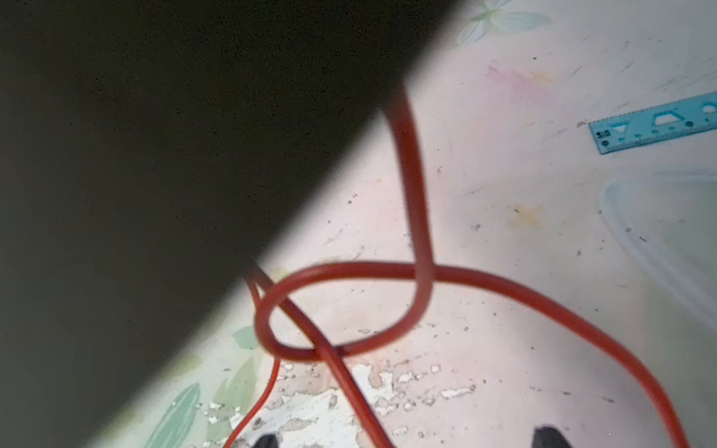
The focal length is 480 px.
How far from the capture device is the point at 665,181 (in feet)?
0.850

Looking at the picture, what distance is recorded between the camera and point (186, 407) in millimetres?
291

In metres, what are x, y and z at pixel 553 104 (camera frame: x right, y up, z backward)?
(0.143, 0.081, -0.333)

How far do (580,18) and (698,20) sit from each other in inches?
3.50

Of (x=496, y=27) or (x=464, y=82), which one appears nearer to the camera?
(x=464, y=82)

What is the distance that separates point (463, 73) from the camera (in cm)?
39.8

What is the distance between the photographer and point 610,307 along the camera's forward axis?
0.752 ft

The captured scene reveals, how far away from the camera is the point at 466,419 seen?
224mm

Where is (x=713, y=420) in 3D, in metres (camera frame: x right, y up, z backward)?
(0.142, -0.073, -0.186)

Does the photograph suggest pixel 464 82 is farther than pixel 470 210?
Yes

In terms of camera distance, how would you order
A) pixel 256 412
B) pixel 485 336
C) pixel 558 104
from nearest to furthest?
1. pixel 485 336
2. pixel 256 412
3. pixel 558 104

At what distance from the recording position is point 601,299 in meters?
0.234

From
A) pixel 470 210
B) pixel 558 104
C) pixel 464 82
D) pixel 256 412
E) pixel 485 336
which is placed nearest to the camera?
pixel 485 336

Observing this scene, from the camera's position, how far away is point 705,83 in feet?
0.959

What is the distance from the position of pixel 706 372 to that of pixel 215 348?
0.259m

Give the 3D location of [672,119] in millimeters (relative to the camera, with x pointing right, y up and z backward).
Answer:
(200, 62, -284)

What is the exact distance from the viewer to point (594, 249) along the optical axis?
0.251 meters

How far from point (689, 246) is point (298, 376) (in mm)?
214

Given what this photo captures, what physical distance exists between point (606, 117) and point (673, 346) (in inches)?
6.05

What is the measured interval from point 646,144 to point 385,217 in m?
0.170

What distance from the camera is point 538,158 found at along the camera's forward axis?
0.306 meters

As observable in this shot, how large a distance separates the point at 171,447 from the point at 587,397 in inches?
8.40
